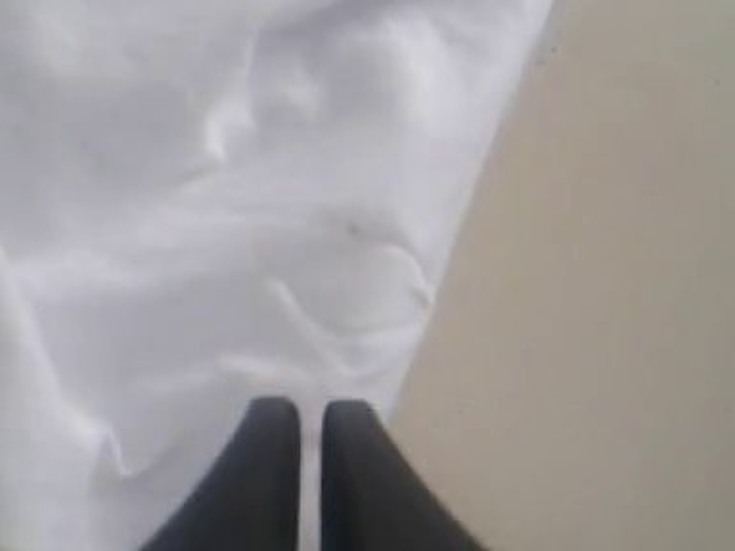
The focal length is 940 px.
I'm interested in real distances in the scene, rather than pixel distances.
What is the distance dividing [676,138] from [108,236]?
7.63 inches

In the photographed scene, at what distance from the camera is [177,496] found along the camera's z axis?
21.8cm

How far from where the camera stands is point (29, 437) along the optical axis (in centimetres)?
20.3

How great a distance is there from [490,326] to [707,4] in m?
0.148

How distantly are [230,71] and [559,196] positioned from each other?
11.0 cm

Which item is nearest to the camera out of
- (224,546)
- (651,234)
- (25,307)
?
(224,546)

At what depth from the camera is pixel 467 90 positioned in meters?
0.269

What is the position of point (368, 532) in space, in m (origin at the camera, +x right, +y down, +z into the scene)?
(0.000, 0.023, 0.083)

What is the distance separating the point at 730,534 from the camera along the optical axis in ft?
1.000

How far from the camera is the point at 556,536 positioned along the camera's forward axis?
270mm

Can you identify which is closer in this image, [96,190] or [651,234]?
[96,190]

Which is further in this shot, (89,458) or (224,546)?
(89,458)

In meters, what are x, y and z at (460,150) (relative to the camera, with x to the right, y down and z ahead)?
(0.026, -0.035, 0.266)

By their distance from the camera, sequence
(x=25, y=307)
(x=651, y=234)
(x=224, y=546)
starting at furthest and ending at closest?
(x=651, y=234) → (x=25, y=307) → (x=224, y=546)

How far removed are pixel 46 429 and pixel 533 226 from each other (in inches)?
5.80

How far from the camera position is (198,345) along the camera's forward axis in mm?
223

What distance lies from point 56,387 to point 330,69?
10.5cm

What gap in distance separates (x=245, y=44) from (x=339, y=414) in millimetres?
143

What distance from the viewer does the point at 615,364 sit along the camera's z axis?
0.942 ft

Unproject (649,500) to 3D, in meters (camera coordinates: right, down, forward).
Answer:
(0.084, 0.067, 0.288)

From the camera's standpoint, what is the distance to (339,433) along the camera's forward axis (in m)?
0.105

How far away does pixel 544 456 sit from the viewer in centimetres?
27.1

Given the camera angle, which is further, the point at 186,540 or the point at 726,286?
the point at 726,286
